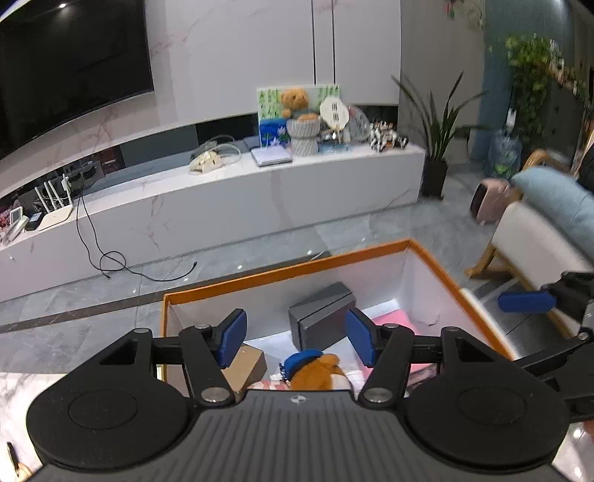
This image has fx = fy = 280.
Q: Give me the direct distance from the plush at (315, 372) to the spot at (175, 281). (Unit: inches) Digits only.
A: 36.9
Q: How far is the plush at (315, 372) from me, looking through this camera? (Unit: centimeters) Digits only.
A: 23.1
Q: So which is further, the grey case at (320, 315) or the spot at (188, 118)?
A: spot at (188, 118)
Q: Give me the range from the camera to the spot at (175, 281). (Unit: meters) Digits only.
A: 1.022
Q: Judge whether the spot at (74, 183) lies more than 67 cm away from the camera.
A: yes
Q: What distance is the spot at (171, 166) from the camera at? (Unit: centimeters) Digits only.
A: 118.3
